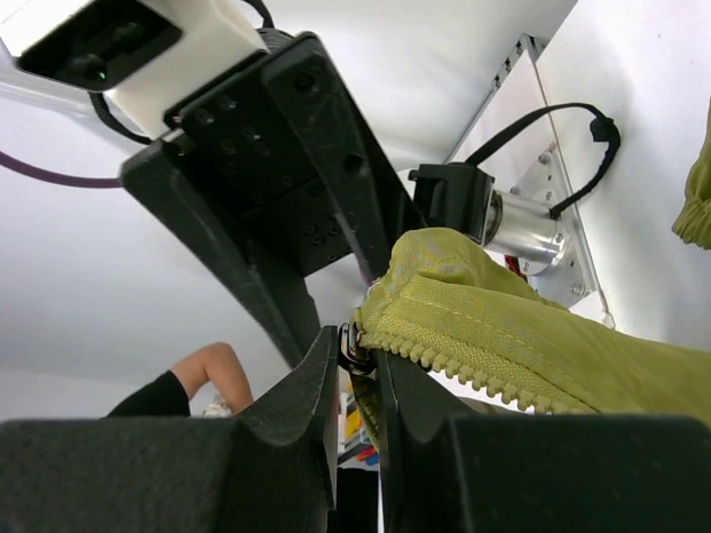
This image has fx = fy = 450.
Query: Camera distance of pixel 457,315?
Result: 11 cm
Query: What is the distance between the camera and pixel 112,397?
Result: 203 cm
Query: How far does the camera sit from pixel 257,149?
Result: 18 cm
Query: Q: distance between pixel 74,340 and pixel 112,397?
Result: 44 cm
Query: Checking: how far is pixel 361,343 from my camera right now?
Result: 13 cm
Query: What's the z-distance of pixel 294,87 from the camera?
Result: 15 cm
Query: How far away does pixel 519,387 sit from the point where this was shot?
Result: 11 cm
